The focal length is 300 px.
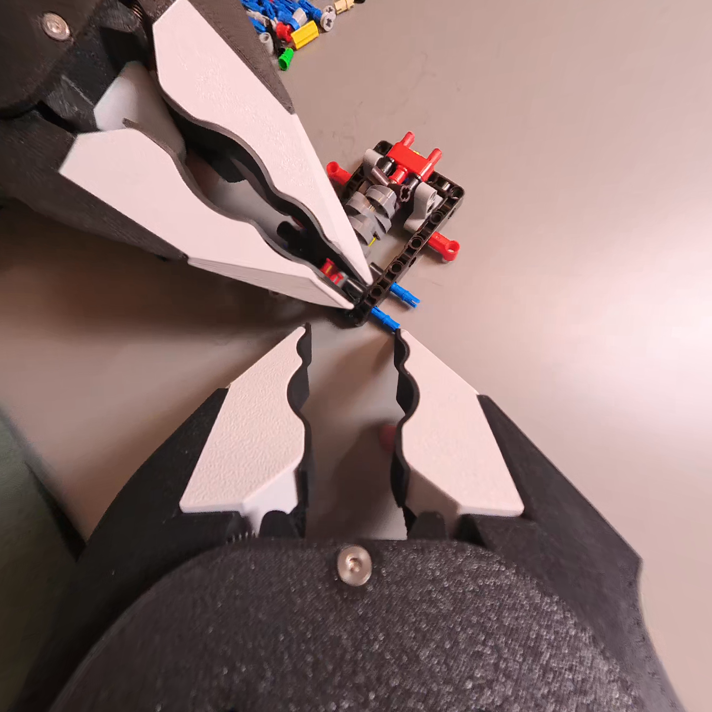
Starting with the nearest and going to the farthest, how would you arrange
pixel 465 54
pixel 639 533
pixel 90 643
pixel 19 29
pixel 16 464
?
pixel 90 643 < pixel 19 29 < pixel 639 533 < pixel 16 464 < pixel 465 54

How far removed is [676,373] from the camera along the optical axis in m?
0.14

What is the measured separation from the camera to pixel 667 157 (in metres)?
0.15

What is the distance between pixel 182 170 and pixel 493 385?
154mm

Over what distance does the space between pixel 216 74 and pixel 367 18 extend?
0.16 m

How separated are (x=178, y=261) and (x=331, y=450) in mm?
146

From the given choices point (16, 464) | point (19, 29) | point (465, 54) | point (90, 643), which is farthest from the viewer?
point (465, 54)

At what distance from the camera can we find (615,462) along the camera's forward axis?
0.443 feet

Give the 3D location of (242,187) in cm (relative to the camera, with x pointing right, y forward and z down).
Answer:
(-7.0, 18.3, -10.3)

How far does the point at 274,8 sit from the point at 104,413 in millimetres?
277

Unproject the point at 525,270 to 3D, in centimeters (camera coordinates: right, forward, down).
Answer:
(8.7, 15.3, -4.4)

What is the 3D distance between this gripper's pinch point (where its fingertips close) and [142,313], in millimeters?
133

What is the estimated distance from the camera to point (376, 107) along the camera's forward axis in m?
0.18

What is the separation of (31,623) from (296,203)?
0.625 ft

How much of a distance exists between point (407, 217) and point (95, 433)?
218 millimetres

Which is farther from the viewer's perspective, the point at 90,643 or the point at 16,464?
the point at 16,464

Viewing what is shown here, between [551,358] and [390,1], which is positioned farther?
[390,1]

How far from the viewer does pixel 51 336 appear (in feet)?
0.62

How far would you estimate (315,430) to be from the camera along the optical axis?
0.516ft

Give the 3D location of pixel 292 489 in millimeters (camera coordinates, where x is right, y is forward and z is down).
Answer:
(-15, 70, 31)

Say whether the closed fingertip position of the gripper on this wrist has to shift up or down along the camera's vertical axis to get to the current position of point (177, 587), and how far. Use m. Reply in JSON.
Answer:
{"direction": "down", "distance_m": 0.051}

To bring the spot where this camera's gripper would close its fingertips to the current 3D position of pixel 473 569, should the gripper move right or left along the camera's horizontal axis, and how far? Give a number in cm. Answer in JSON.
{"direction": "right", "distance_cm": 1.9}

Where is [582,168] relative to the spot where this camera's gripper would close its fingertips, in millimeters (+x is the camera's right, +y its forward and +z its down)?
(118, 3, -83)

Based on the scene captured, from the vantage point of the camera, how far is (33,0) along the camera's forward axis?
78 mm

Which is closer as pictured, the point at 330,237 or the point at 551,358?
the point at 330,237

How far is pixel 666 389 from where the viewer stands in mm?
136

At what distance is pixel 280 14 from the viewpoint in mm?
188
